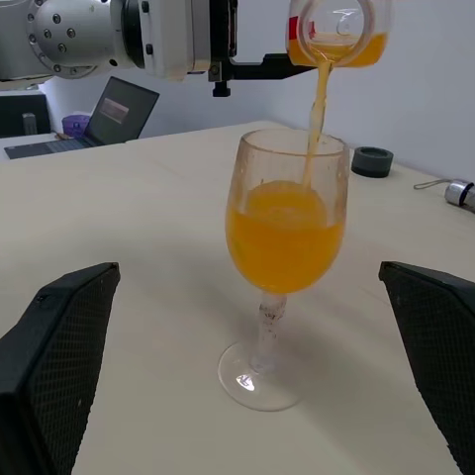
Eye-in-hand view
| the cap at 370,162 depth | 65 cm |
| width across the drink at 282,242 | 6 cm |
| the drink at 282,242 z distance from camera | 21 cm |
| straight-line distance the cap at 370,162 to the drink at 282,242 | 51 cm |
